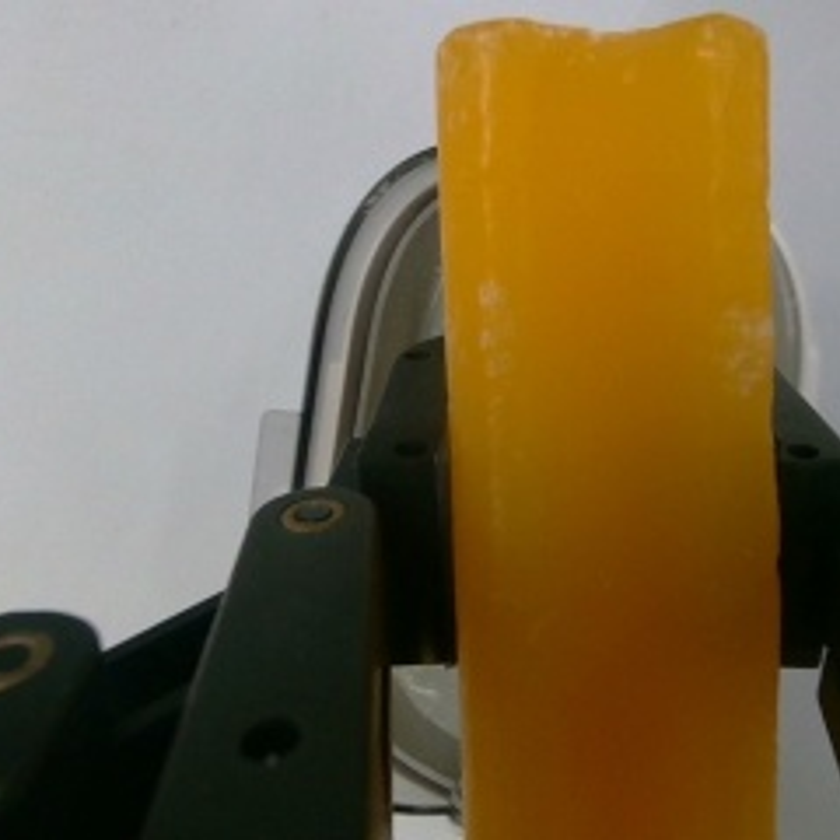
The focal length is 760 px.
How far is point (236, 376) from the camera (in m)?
0.194
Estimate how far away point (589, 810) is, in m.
0.077
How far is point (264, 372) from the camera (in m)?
0.193
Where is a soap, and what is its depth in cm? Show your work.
Pixel: (600, 127)
Opposite edges: (449, 433), (767, 426)
Apparent span = √((767 − 449)² + (433 − 426)²) = 318 px
True span ≈ 3.2 cm
Depth = focal length × true span / apparent span = 760 × 3.2 / 318 = 7.6 cm
